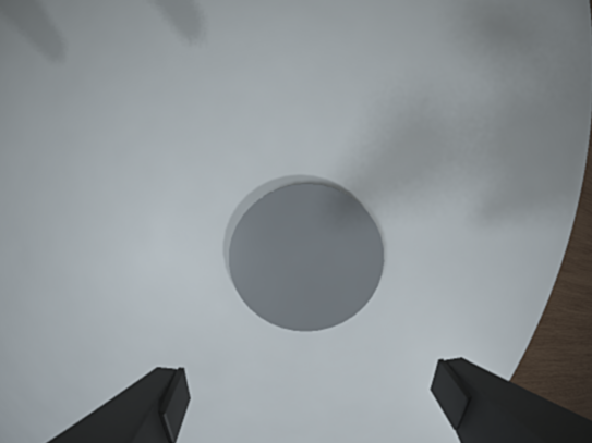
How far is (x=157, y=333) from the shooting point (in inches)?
8.16

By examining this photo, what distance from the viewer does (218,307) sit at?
0.661 feet

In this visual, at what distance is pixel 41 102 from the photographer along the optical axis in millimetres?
174

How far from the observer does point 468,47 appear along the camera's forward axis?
16.5 cm

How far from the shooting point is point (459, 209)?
0.611 ft

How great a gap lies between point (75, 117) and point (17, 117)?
69mm

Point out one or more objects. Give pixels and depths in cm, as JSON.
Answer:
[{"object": "coaster", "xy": [305, 257], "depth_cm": 19.0}]

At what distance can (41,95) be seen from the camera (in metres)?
0.173

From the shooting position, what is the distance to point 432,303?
199 mm

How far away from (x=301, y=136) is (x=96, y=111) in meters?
0.140

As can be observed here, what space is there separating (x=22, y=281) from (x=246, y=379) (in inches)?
8.51

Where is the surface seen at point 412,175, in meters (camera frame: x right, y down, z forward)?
(0.071, -0.028, 0.183)

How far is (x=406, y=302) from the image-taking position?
0.653 ft

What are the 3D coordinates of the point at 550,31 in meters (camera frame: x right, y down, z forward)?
(0.194, -0.149, 0.157)

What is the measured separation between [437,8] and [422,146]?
0.097m
